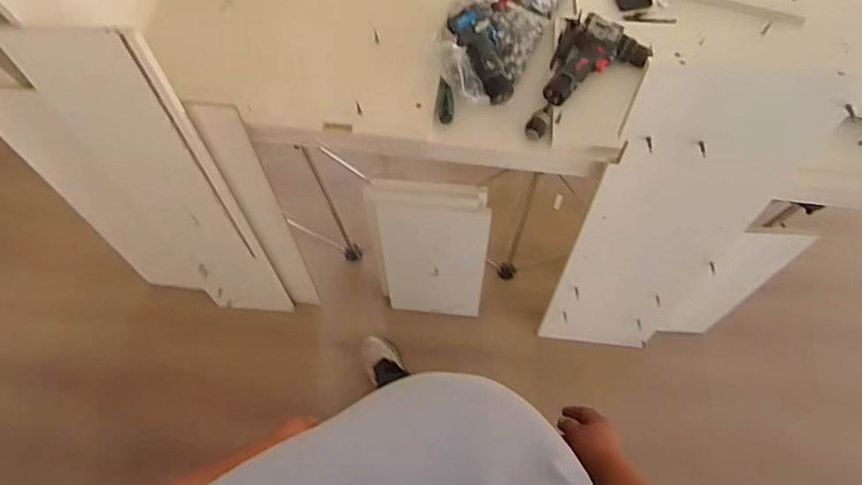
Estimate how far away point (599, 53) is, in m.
0.95
